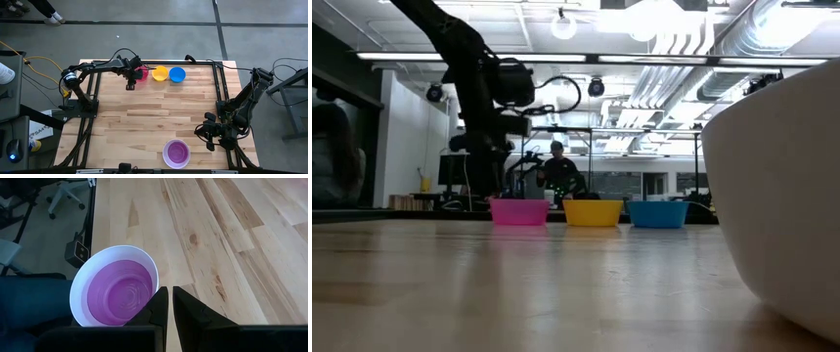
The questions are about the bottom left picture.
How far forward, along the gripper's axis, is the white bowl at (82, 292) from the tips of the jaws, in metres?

~0.153m

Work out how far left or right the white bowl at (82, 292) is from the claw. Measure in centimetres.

14.5cm to the left

